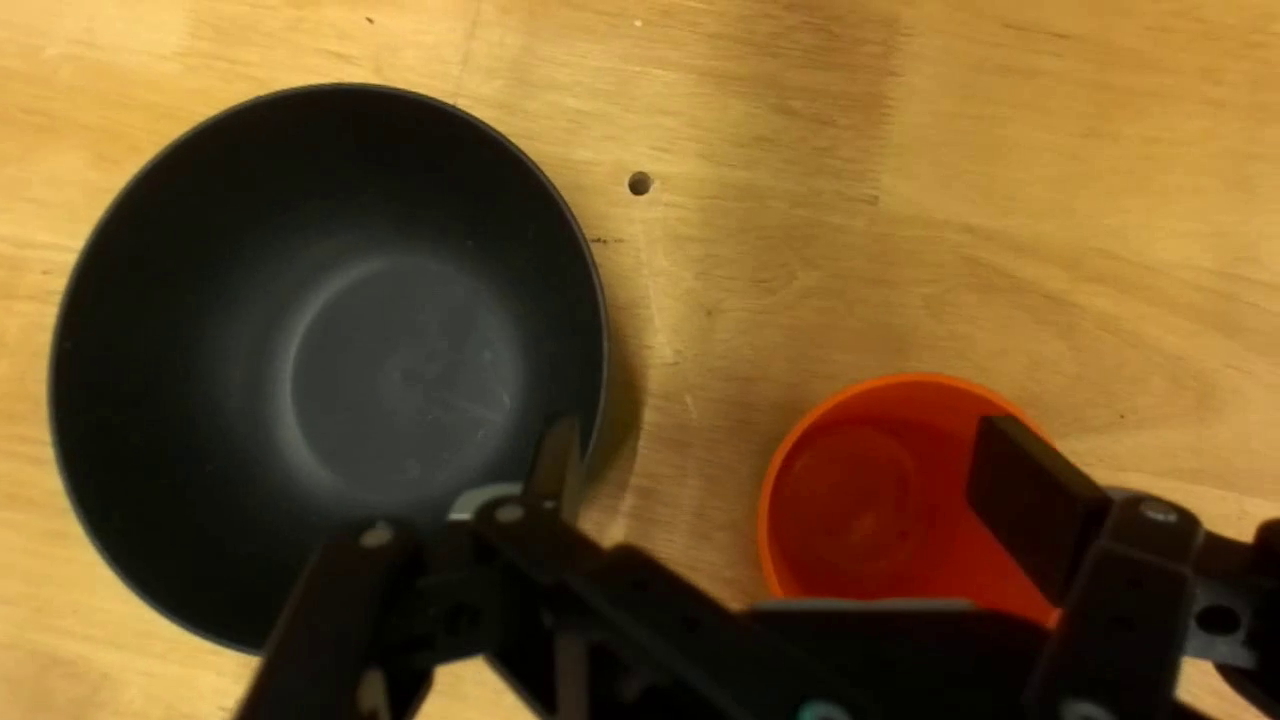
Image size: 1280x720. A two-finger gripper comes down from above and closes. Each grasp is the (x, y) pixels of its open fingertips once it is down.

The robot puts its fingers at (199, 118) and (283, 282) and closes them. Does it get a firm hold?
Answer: Yes

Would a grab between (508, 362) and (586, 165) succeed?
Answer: No

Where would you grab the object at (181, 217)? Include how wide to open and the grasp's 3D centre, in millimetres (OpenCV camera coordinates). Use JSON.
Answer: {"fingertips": [[456, 317], [639, 208]], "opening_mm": 71, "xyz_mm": [-32, -34, 246]}

